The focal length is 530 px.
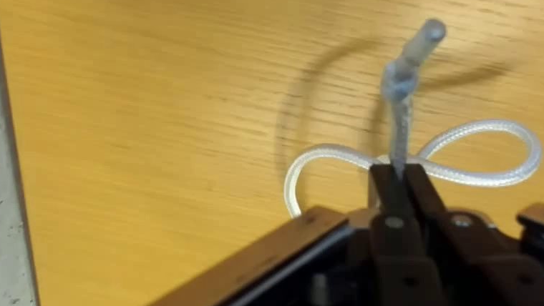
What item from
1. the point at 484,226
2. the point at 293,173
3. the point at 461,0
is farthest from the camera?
the point at 293,173

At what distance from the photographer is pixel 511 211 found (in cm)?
29.7

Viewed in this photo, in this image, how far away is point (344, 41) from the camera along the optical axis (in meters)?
0.26

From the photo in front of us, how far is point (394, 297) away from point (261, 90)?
20.5 centimetres

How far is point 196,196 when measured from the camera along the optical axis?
33.5cm

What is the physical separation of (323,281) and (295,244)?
0.01m

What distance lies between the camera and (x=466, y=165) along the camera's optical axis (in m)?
0.29

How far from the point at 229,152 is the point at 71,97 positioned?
0.313ft

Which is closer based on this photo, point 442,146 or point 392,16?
point 392,16

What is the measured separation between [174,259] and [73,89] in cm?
13.6

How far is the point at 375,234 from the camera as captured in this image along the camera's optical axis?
0.12 metres

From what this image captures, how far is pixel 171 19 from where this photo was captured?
0.892 ft

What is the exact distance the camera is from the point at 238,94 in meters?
0.29

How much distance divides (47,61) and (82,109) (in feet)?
0.11

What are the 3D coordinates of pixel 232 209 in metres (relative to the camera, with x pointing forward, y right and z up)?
(0.337, -0.024, -0.036)

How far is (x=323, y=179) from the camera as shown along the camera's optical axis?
0.31 metres

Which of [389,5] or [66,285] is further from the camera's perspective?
[66,285]

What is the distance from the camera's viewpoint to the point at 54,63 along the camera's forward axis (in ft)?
0.99

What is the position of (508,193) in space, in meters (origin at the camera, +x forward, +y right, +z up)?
(0.291, 0.135, -0.023)

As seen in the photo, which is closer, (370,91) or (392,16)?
(392,16)

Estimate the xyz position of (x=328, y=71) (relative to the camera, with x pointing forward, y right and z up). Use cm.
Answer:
(27.0, 3.0, 4.3)

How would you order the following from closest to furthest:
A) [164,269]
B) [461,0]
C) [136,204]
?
[461,0] < [136,204] < [164,269]

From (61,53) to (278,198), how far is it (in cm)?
14.7
